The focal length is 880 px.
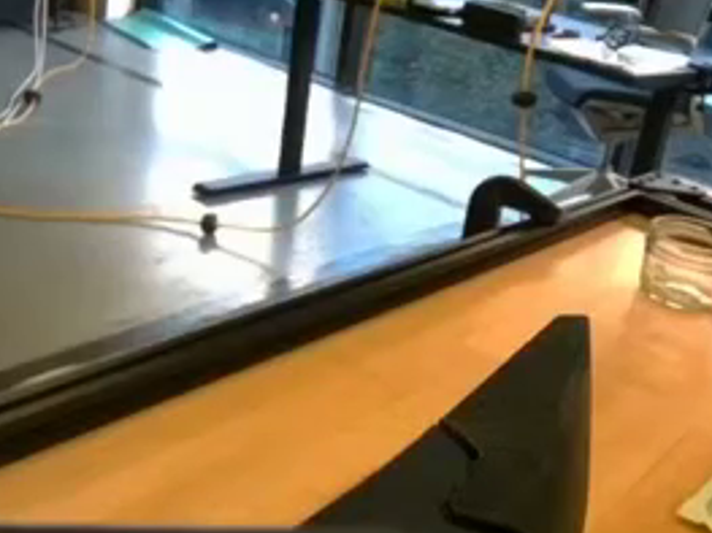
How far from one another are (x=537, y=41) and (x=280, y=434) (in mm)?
1853

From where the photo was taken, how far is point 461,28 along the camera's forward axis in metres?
2.24

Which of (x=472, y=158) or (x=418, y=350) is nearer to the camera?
(x=418, y=350)

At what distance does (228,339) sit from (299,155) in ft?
9.43

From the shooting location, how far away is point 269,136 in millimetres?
3736

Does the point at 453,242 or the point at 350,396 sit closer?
the point at 350,396

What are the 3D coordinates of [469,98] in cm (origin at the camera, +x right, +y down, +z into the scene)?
(50.8, -74.7, 386.2)

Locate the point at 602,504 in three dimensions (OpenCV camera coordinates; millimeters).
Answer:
(116, 113, 407)

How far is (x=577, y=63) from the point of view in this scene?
2016 millimetres

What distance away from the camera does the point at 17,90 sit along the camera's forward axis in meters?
3.81

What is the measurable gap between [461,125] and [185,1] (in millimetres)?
1856

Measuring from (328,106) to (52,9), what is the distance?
1.84 metres

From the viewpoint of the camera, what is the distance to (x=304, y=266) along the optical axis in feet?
8.77

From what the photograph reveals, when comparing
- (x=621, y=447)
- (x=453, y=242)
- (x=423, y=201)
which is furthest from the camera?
(x=423, y=201)

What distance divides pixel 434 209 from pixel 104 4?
2607mm

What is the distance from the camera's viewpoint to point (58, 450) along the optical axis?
41.8cm

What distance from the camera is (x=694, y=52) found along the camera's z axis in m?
2.44

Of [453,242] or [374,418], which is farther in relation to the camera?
[453,242]

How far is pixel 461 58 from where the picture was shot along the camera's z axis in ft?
12.56

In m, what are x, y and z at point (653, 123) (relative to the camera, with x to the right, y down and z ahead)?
(0.772, -0.373, 2.173)

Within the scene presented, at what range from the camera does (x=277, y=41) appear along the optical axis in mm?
4548

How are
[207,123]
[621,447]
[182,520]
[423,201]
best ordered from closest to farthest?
[182,520]
[621,447]
[423,201]
[207,123]

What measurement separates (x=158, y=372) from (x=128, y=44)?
4.68 meters
